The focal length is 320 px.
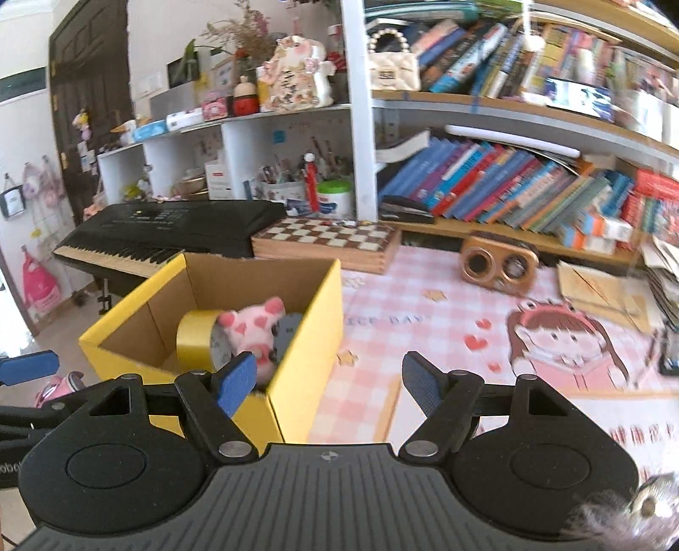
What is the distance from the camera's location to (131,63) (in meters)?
1.007

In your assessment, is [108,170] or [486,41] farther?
[108,170]

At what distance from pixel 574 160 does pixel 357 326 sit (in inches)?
23.99

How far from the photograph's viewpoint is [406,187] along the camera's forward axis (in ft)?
2.263

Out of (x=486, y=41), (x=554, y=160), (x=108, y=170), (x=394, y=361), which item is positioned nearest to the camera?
(x=394, y=361)

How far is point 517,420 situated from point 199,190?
3.652ft

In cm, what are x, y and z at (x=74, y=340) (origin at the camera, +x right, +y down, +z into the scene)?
(-167.2, 38.5, 156.7)

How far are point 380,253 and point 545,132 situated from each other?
50.4 cm

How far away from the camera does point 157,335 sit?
0.377 metres

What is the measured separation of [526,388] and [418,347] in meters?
0.329

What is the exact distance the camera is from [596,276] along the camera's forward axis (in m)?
0.471

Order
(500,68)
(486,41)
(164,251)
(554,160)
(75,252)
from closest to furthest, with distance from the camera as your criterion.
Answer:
1. (486,41)
2. (500,68)
3. (554,160)
4. (164,251)
5. (75,252)

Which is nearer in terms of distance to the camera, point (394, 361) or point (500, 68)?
point (394, 361)

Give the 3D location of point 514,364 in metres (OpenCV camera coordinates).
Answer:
(0.236, 0.105, 0.343)

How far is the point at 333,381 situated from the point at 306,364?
0.098m

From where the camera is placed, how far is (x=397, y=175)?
2.249 ft

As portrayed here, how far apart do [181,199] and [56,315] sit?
1.845 meters

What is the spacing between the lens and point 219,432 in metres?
0.061

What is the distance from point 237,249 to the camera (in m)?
0.638

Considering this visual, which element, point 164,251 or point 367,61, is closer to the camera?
point 367,61

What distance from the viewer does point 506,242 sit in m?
0.452

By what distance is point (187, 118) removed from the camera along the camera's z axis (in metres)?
0.814

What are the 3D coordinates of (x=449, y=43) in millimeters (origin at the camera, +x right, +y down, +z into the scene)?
(247, -486, 476)
